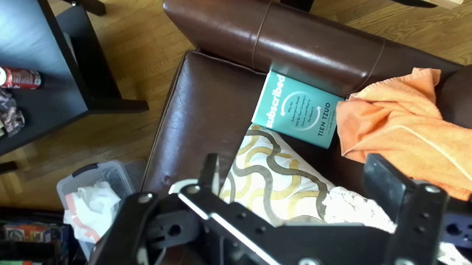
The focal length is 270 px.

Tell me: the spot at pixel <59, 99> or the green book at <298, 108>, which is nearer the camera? the green book at <298, 108>
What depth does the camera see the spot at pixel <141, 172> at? ~49.7 inches
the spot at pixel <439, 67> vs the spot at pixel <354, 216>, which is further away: the spot at pixel <439, 67>
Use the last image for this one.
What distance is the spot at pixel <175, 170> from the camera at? ~34.6 inches
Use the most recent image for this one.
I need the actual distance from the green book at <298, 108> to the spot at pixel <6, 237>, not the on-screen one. ~63.3 inches
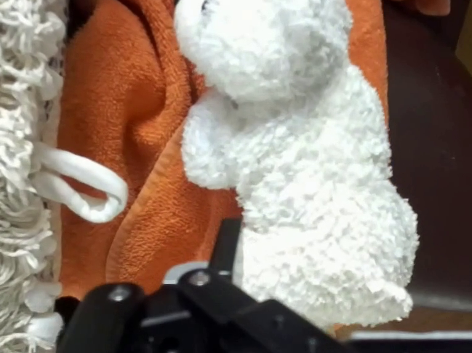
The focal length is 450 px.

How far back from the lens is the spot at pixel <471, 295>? ~12.2 inches
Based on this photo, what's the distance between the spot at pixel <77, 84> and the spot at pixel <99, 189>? ~2.3 inches
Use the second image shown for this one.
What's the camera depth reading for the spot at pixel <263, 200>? ~7.2 inches
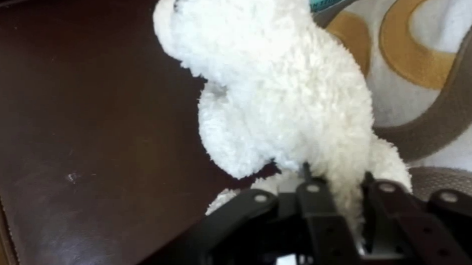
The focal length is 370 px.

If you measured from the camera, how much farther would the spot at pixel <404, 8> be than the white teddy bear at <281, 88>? ~3.2 inches
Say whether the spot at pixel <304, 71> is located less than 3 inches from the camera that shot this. no
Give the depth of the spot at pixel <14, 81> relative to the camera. ~13.1 inches
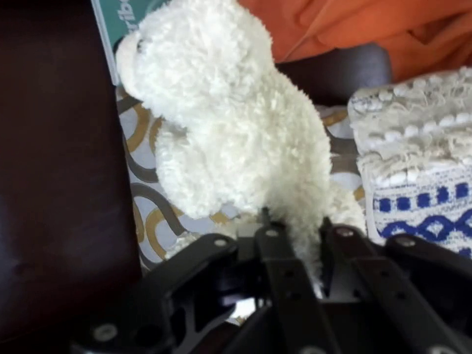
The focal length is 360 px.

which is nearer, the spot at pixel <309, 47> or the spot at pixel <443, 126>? the spot at pixel <443, 126>
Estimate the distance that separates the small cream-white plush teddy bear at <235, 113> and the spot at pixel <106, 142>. ~19.2 inches
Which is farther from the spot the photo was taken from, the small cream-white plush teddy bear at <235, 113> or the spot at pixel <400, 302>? the small cream-white plush teddy bear at <235, 113>
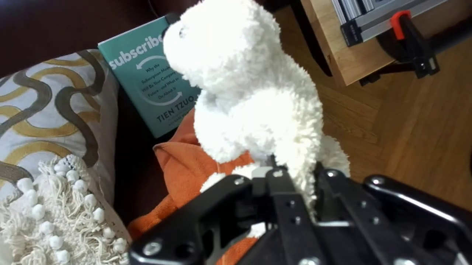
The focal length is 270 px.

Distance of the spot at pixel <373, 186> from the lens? ~4.6 inches
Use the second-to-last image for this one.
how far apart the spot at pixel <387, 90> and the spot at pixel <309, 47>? ~7.5 inches
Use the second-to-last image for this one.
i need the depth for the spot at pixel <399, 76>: ~19.1 inches
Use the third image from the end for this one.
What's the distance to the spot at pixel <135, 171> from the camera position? ~12.2 inches
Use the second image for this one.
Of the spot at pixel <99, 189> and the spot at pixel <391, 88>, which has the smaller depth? the spot at pixel <99, 189>
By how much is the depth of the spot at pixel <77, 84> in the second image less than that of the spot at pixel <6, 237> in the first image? 46.0 inches
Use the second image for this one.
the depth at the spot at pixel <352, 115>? ~7.1 inches
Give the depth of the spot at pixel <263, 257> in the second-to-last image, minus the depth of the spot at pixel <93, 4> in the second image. -5.1 inches
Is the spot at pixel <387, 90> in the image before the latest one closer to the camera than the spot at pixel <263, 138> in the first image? yes
